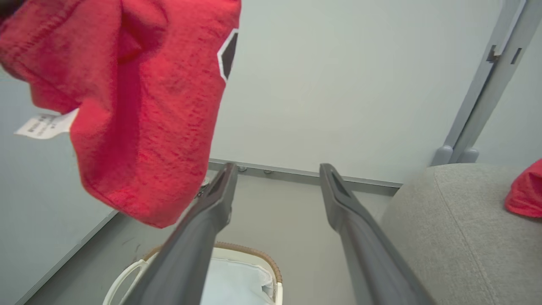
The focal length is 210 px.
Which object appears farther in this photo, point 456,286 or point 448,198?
point 448,198

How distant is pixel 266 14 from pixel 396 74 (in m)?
0.352

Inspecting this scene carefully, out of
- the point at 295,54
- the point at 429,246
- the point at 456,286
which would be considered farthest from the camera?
the point at 295,54

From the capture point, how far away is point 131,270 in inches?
15.28

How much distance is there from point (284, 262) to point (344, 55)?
1.814 ft

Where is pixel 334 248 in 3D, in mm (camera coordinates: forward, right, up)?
(570, 177, -266)

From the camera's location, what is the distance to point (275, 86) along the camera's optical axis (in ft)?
1.954

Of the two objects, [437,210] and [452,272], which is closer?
[452,272]

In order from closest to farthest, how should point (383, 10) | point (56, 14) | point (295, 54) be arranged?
point (56, 14)
point (383, 10)
point (295, 54)

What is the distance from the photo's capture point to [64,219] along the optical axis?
47.9 centimetres

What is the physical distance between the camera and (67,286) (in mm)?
507

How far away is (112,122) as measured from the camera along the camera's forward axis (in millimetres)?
136

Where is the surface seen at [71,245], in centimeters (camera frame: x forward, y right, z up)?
(50.0, -50.2, -23.4)

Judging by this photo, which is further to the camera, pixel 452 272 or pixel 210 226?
pixel 452 272

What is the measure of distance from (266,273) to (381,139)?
47.1 cm

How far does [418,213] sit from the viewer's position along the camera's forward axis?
315mm

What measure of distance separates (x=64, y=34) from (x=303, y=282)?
58.4 cm

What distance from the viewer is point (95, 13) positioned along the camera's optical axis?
4.64 inches

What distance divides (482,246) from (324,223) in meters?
0.434

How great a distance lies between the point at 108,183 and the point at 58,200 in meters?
0.507

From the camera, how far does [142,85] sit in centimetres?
14.0

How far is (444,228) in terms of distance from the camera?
0.872 ft

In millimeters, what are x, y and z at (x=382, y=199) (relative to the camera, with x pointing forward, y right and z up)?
(703, 383, -161)
